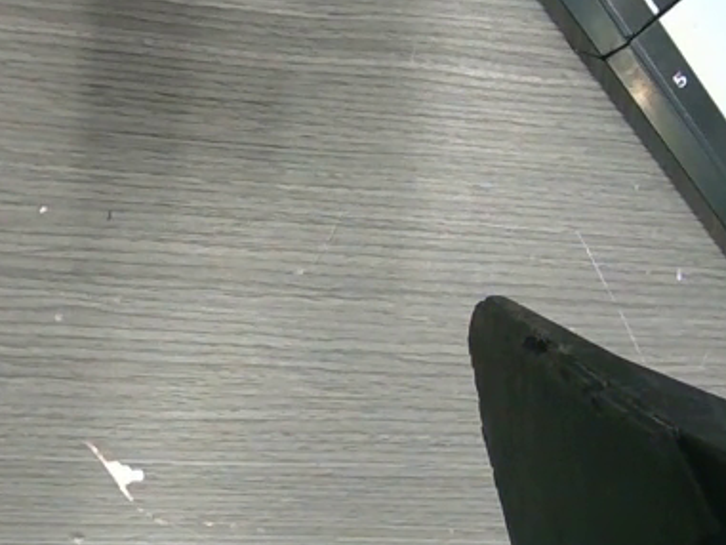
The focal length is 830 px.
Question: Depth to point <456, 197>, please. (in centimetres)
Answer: It's about 21.9 centimetres away.

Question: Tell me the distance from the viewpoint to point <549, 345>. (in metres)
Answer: It's about 0.120 metres away.

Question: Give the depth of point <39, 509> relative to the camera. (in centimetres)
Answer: Point <39, 509> sits about 23.1 centimetres away.

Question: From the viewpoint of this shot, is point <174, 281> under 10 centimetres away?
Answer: nope

